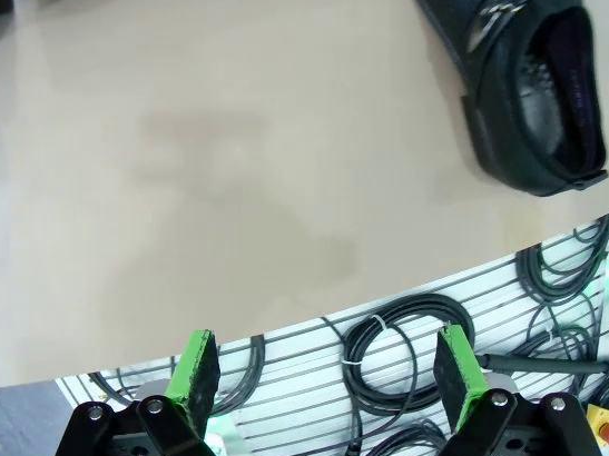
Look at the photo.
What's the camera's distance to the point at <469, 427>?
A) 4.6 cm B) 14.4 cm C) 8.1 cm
C) 8.1 cm
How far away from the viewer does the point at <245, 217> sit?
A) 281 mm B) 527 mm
A) 281 mm
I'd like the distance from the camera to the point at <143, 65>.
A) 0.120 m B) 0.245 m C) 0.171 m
B) 0.245 m
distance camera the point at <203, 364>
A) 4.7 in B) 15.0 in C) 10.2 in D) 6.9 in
A) 4.7 in
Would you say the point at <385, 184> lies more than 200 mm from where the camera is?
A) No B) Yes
B) Yes
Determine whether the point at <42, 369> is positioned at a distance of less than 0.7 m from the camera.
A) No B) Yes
B) Yes
